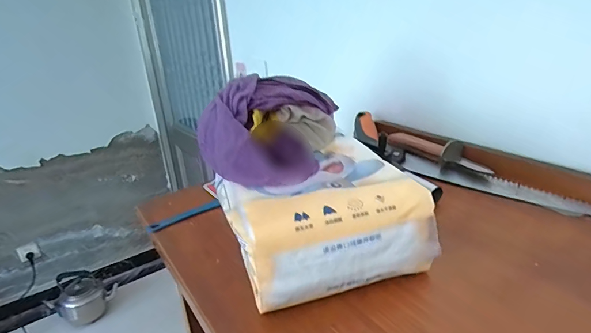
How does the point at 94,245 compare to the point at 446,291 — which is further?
the point at 94,245

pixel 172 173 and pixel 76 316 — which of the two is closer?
pixel 76 316

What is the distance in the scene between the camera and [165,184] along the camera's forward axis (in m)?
2.13

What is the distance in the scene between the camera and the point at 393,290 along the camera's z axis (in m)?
0.32

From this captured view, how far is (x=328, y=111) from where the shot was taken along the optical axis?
421mm

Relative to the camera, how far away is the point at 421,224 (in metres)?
0.31

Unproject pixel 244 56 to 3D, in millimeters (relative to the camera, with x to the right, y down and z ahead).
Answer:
(-155, -333, 1120)

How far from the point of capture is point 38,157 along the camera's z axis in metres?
1.58

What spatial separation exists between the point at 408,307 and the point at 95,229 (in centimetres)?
206.3

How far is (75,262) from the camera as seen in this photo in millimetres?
1970

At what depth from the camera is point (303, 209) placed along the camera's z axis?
30.1 centimetres

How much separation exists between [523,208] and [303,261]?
29.8 cm

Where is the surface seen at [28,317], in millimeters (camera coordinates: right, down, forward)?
(-1363, 772, 1885)

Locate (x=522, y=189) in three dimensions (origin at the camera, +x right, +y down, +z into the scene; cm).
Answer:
(28.3, 2.8, 46.1)

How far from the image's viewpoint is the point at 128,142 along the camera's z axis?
1.95 m

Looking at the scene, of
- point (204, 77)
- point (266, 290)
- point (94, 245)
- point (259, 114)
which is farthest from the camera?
point (94, 245)

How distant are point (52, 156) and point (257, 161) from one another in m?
1.66

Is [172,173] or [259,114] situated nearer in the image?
[259,114]

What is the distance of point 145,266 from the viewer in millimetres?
2177

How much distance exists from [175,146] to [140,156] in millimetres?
221

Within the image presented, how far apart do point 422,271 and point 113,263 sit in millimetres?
2143

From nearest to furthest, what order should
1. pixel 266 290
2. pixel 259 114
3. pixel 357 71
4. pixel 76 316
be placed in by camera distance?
pixel 266 290
pixel 259 114
pixel 357 71
pixel 76 316

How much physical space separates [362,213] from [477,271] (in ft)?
0.43
